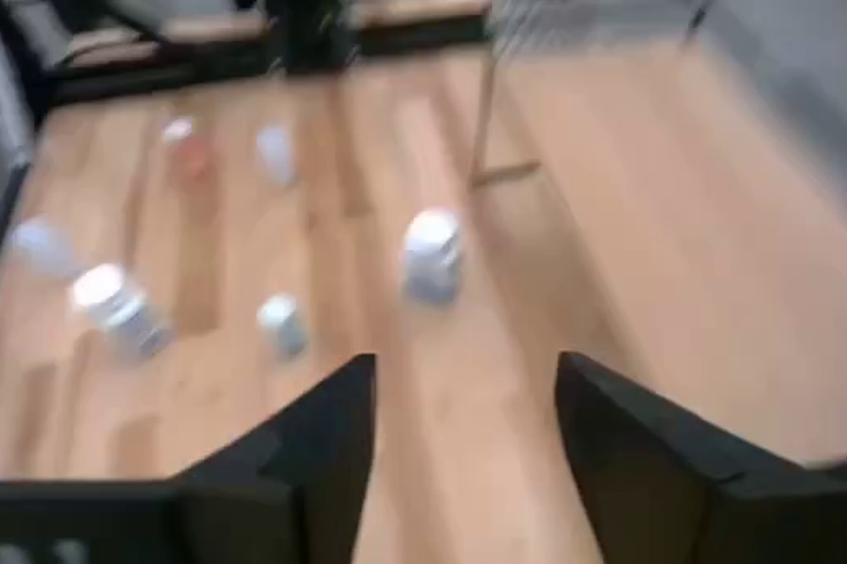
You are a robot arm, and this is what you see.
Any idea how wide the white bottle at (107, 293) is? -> approx. 0.042 meters
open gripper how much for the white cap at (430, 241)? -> approx. 0.045 meters
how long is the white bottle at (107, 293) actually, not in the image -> approx. 0.091 meters
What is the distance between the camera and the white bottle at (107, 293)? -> approx. 0.426 meters
